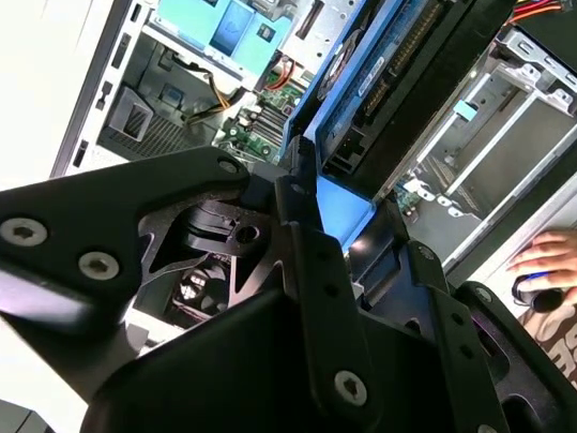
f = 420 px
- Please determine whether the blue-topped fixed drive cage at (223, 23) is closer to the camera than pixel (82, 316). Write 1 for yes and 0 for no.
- 0
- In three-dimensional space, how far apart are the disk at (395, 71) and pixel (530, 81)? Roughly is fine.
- I get 24 cm.
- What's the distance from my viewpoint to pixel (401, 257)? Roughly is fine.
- Estimated at 12 cm.
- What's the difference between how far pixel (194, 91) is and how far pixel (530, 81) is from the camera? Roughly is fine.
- Just about 17 cm.
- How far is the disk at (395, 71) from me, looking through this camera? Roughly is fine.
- Close to 13 cm.
